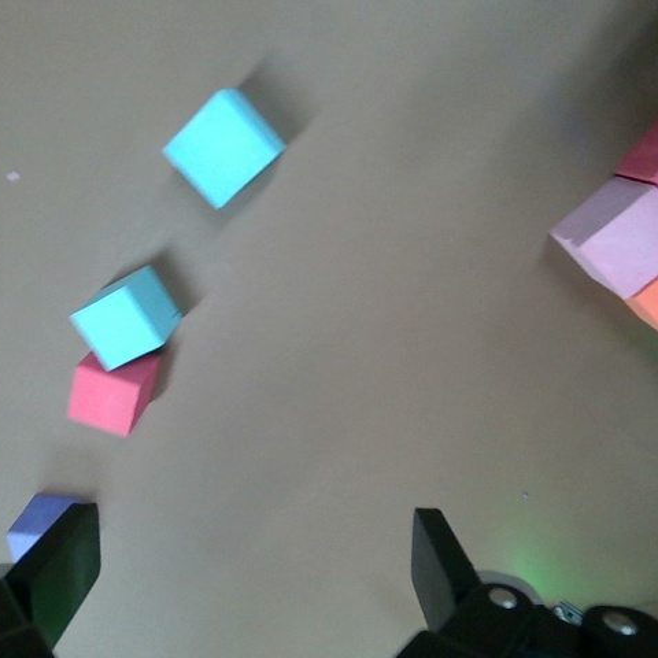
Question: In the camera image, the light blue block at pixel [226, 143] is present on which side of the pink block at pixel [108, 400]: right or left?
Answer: Right.

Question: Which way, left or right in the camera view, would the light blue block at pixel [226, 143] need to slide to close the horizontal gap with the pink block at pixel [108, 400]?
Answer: Left.

